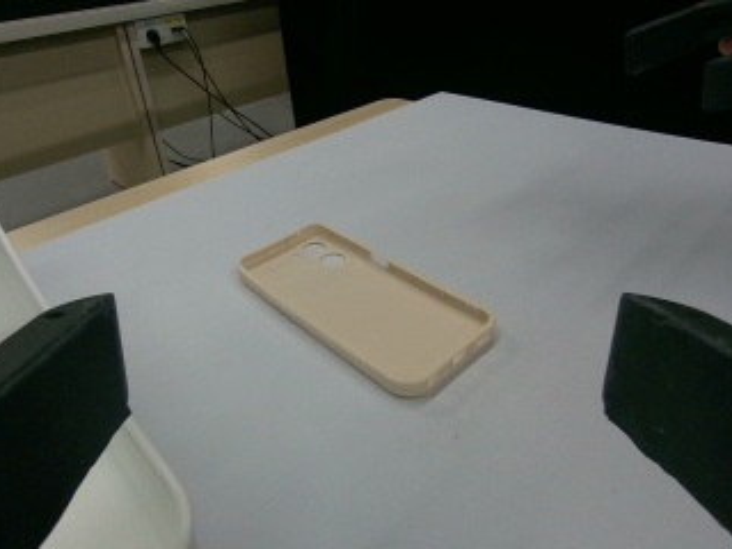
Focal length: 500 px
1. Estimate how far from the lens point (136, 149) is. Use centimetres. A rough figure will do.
172
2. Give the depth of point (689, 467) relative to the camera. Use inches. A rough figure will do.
3
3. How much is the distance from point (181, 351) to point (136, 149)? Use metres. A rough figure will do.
1.68
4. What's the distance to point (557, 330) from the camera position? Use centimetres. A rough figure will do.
30
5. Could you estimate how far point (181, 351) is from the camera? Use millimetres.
287
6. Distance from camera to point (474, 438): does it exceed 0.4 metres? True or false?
false
